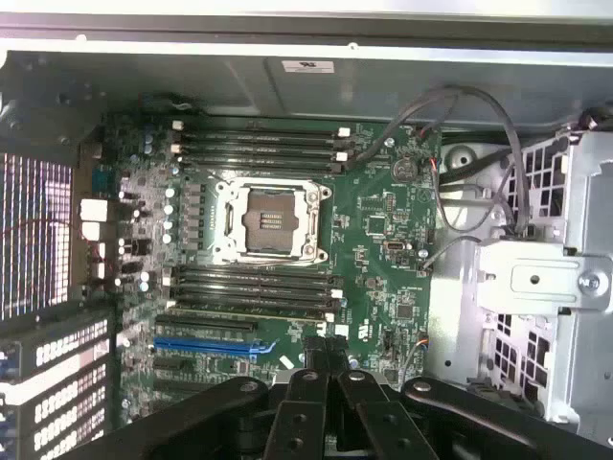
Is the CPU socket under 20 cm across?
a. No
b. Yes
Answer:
b
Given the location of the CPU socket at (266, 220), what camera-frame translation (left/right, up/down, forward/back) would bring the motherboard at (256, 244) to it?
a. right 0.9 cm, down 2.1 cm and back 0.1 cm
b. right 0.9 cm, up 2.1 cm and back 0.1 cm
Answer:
b
